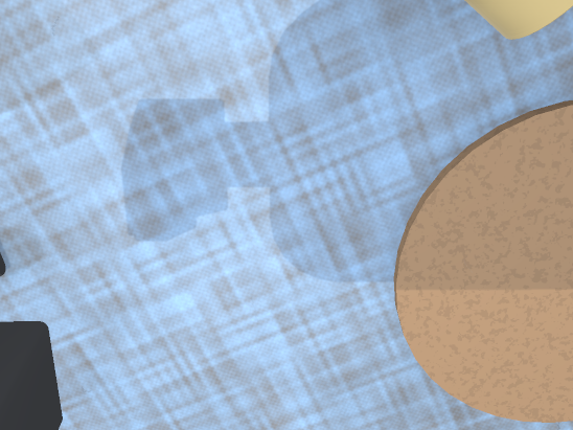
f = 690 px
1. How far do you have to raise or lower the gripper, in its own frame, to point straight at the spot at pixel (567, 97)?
Up: 3.2 cm
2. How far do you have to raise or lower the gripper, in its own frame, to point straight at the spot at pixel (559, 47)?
Up: 4.3 cm
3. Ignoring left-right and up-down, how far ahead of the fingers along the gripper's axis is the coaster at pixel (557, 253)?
6.3 cm
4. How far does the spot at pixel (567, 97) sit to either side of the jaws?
Right: 6.0 cm
